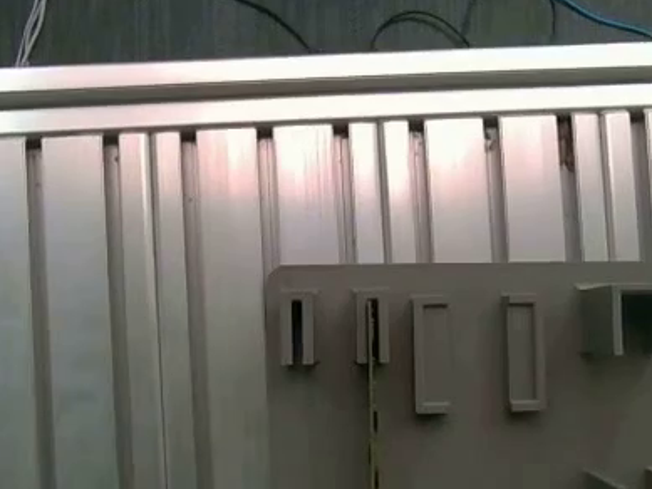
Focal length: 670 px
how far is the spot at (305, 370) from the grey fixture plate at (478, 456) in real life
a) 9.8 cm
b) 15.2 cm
a) 9.8 cm
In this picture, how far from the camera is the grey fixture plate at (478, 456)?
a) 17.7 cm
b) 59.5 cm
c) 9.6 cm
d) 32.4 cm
d) 32.4 cm
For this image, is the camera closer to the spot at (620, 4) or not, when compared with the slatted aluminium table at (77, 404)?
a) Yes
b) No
b) No
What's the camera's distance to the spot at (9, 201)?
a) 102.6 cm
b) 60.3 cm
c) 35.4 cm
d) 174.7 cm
c) 35.4 cm
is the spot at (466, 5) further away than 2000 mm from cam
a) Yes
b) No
b) No
